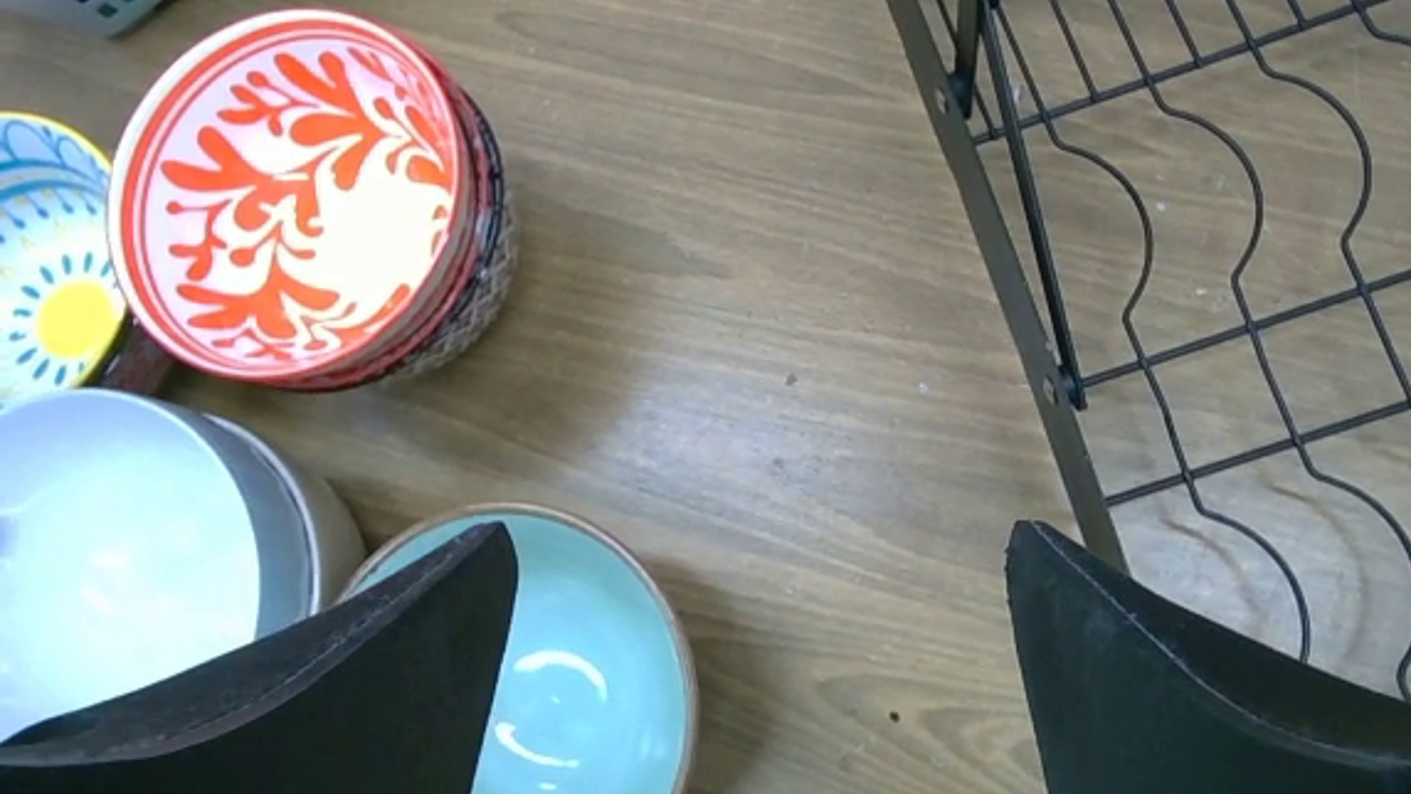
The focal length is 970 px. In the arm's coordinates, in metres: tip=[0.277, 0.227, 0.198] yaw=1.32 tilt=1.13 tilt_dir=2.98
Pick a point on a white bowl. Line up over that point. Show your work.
White bowl: at (156, 551)
Going straight down, the gripper lands at: (874, 611)
Offset right in the image ~ -0.209 m
Offset up in the image ~ 0.017 m
Image right, in the arm's axes = (cos(yaw), sin(yaw)) = (cos(1.32), sin(1.32)) = (0.248, 0.969)
Image up, in the arm's axes = (-sin(yaw), cos(yaw)) = (-0.969, 0.248)
Move = offset right * image right + offset up * image up = -0.209 * (0.248, 0.969) + 0.017 * (-0.969, 0.248) = (-0.068, -0.198) m
New position = tip + move = (0.277, 0.227) + (-0.068, -0.198) = (0.209, 0.029) m
Length of the move = sqrt((-0.068)**2 + (-0.198)**2) = 0.209 m
Lined up before the move (within 0.02 m)? 0.209 >= 0.02, so no
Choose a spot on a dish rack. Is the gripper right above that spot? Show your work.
Dish rack: at (1246, 72)
Going straight down, the gripper lands at: (874, 611)
Offset right in the image ~ 0.137 m
Offset up in the image ~ 0.183 m
Image right, in the arm's axes = (cos(yaw), sin(yaw)) = (cos(1.32), sin(1.32)) = (0.248, 0.969)
Image up, in the arm's axes = (-sin(yaw), cos(yaw)) = (-0.969, 0.248)
Move = offset right * image right + offset up * image up = 0.137 * (0.248, 0.969) + 0.183 * (-0.969, 0.248) = (-0.143, 0.178) m
New position = tip + move = (0.277, 0.227) + (-0.143, 0.178) = (0.134, 0.405) m
Length of the move = sqrt((-0.143)**2 + 0.178**2) = 0.228 m
Lined up (within 0.02 m)? 0.228 >= 0.02, so no
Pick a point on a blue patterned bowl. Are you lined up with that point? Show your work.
Blue patterned bowl: at (62, 306)
Going straight down, the gripper lands at: (874, 611)
Offset right in the image ~ -0.307 m
Offset up in the image ~ 0.118 m
Image right, in the arm's axes = (cos(yaw), sin(yaw)) = (cos(1.32), sin(1.32)) = (0.248, 0.969)
Image up, in the arm's axes = (-sin(yaw), cos(yaw)) = (-0.969, 0.248)
Move = offset right * image right + offset up * image up = -0.307 * (0.248, 0.969) + 0.118 * (-0.969, 0.248) = (-0.190, -0.268) m
New position = tip + move = (0.277, 0.227) + (-0.190, -0.268) = (0.087, -0.041) m
Length of the move = sqrt((-0.190)**2 + (-0.268)**2) = 0.329 m
Lined up (within 0.02 m)? 0.329 >= 0.02, so no
